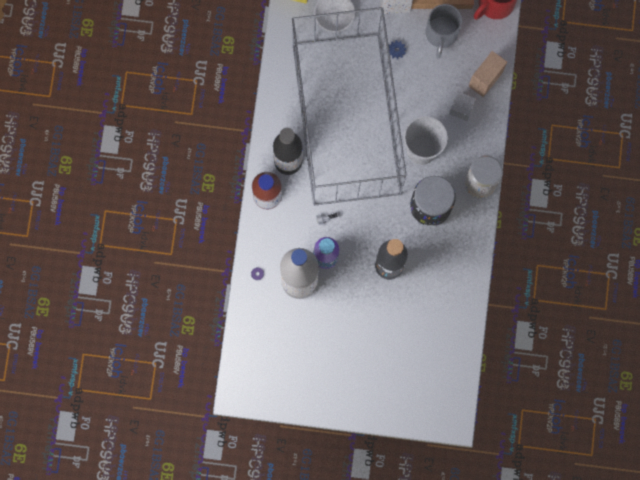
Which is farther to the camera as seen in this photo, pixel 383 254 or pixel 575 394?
pixel 575 394

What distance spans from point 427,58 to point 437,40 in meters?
0.06

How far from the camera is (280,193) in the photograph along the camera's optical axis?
10.935ft

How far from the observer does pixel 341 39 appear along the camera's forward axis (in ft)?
11.37

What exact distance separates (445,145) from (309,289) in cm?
40.5

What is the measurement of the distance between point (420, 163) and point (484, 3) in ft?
1.18

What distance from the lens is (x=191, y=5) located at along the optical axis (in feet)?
14.39

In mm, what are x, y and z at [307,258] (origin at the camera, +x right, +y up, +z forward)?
(-24, -36, 3151)

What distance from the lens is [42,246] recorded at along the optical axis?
13.992 ft

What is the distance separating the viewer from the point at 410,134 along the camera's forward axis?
3.38 metres

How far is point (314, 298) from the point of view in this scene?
11.058 ft

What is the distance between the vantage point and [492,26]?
11.411 feet

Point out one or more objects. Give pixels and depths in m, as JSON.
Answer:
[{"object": "cup", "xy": [424, 139], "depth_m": 3.429}, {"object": "bottle", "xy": [326, 252], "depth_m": 3.259}]

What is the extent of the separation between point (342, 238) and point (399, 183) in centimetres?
16.7

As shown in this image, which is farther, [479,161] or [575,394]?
[575,394]

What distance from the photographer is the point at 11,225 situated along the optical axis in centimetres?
427.4

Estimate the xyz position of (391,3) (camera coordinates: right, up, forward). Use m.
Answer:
(0.150, 0.497, 3.413)

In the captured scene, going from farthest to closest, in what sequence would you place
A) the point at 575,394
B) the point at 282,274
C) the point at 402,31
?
the point at 575,394 → the point at 402,31 → the point at 282,274
